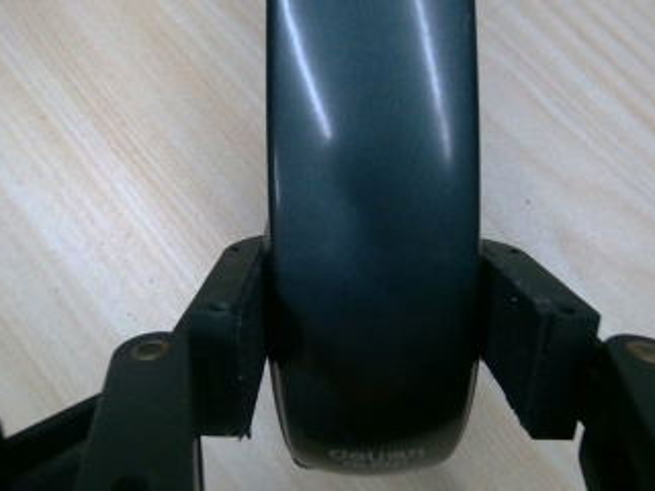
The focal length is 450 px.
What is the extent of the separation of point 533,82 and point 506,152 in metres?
0.027

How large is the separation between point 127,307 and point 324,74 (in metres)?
0.108

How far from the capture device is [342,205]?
0.085 m

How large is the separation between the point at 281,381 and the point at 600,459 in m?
0.057

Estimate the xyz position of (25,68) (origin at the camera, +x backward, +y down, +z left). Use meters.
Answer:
(-0.161, -0.064, 0.110)

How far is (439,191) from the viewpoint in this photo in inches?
3.31

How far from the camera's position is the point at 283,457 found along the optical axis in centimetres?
14.3

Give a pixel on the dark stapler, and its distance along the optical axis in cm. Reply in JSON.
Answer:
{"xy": [369, 205], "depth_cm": 8.5}

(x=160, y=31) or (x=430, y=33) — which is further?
(x=160, y=31)

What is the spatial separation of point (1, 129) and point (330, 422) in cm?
15.6

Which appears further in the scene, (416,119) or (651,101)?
(651,101)

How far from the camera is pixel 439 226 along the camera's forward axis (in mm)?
85

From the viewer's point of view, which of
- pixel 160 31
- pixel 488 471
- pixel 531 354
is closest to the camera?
pixel 531 354

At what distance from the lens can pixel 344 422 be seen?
9.0 cm

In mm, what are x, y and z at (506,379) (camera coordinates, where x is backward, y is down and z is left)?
(-84, 26, -34)

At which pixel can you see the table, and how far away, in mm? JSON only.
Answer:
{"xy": [52, 154], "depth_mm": 156}

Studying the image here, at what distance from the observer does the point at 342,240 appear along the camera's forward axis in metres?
0.086

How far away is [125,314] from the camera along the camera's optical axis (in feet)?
0.489

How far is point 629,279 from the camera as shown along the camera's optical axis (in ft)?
0.476
